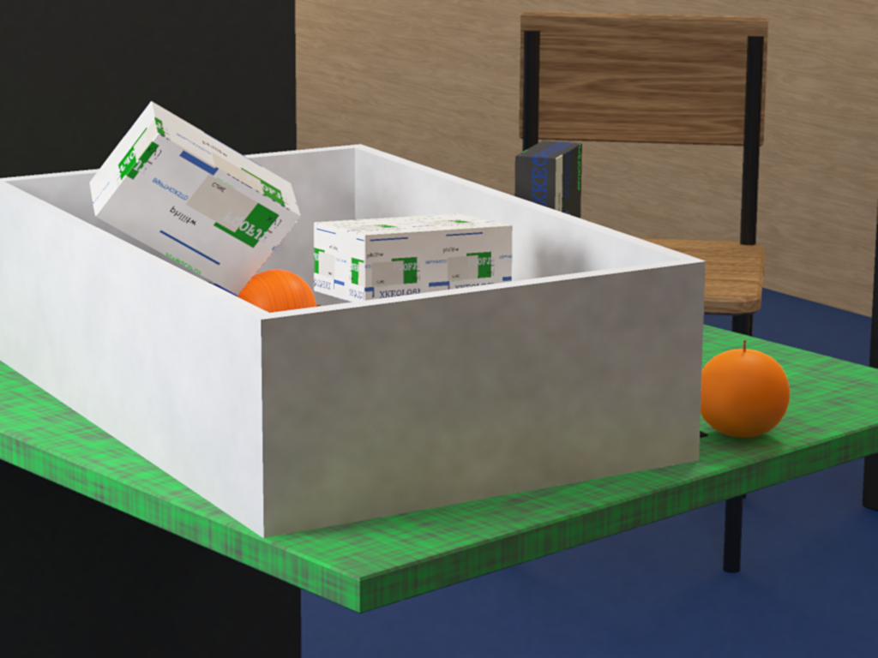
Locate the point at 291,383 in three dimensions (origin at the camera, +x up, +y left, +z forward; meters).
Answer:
(-0.041, 0.110, 1.823)

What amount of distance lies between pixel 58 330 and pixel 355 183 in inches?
16.79

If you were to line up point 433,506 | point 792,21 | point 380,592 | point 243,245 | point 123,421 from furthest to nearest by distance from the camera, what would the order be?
point 792,21
point 243,245
point 123,421
point 433,506
point 380,592

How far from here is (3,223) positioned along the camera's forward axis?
2272 millimetres

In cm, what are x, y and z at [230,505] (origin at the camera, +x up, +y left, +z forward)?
(-13.6, 16.1, 188.9)

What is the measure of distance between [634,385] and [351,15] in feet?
17.12

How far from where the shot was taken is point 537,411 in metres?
1.94

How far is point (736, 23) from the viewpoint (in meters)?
4.13

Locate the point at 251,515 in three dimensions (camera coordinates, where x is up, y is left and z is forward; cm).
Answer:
(-14.1, 14.2, 185.6)

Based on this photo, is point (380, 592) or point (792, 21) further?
point (792, 21)

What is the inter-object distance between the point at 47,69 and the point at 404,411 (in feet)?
3.18

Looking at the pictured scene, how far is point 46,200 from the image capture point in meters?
2.32

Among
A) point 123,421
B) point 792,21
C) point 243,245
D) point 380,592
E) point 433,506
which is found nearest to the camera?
point 380,592

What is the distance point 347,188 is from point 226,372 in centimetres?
64.7

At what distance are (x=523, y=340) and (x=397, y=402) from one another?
4.64 inches

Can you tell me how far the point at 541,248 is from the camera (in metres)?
2.18

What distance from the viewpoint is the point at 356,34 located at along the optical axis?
7094mm

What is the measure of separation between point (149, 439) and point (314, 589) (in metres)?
0.28

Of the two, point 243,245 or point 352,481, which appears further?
point 243,245

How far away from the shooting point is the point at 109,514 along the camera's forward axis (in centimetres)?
286.2

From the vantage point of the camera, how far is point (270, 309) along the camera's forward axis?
2.30 m

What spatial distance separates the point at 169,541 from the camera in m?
2.93
